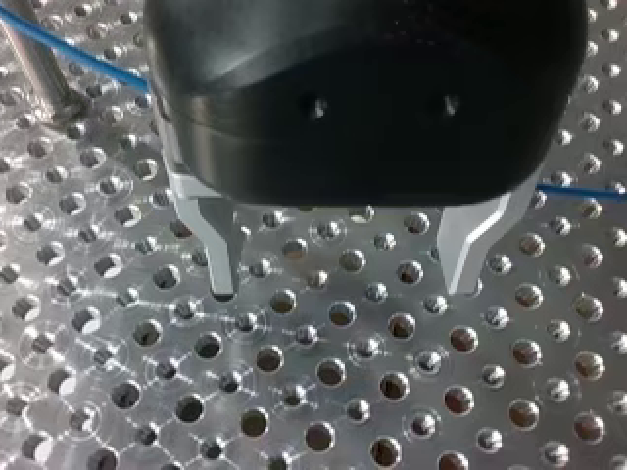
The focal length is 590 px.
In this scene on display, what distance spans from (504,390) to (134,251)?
13.0 cm

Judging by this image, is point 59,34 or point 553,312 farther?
point 59,34

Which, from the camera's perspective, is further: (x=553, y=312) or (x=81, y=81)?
(x=81, y=81)

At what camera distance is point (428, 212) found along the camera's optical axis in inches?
8.47

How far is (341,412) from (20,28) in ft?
0.461

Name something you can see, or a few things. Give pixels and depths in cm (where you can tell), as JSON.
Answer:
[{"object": "upright post", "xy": [42, 67], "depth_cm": 20.4}, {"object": "blue cable", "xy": [622, 192]}]

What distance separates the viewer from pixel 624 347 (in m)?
0.196

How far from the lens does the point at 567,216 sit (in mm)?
218

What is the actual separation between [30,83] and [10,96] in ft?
0.088

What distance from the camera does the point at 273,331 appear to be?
0.192 metres

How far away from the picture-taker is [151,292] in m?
0.196

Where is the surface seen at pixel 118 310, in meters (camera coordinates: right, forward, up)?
(-0.064, 0.193, -0.025)

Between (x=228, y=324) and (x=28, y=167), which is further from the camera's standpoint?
(x=28, y=167)

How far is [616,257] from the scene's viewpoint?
21.2 cm

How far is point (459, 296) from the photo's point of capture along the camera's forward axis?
202 mm

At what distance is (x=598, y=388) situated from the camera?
7.46 inches

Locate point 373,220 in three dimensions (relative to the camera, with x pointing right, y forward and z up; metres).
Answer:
(0.021, 0.213, 0.005)

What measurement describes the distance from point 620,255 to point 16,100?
232mm
